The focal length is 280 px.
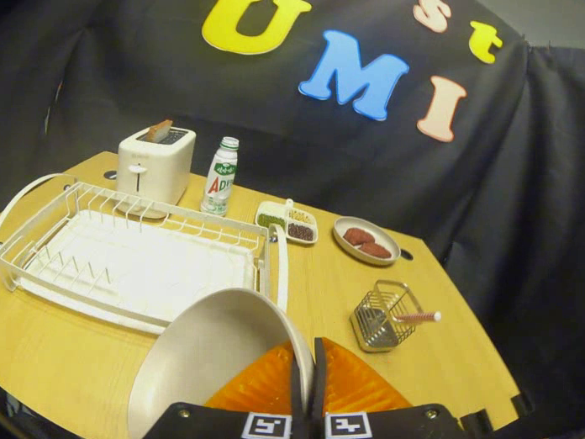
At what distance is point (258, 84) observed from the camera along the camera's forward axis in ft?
2.602

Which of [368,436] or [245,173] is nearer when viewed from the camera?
[368,436]

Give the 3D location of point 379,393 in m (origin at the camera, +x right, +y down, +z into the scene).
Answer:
(0.031, 0.074, 0.079)

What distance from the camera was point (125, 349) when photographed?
259 millimetres

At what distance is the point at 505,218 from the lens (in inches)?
33.88

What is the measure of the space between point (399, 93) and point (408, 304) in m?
0.814

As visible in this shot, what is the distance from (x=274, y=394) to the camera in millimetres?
84

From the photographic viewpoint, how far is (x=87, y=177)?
57.1 centimetres

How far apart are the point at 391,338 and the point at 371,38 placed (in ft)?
3.351

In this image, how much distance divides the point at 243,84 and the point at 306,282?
0.720 meters

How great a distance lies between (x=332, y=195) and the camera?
1.010 m

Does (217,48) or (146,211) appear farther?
(217,48)

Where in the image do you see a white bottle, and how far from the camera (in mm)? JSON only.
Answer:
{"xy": [219, 177], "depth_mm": 543}

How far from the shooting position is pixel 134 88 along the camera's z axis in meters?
0.708

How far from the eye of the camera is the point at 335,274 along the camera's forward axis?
1.862ft

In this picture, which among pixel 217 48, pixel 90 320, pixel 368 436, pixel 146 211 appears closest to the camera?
pixel 368 436

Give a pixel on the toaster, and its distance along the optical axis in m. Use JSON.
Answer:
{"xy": [155, 163], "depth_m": 0.448}

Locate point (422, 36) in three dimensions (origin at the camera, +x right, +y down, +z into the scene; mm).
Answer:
(465, -810, 728)

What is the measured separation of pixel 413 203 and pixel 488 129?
517mm
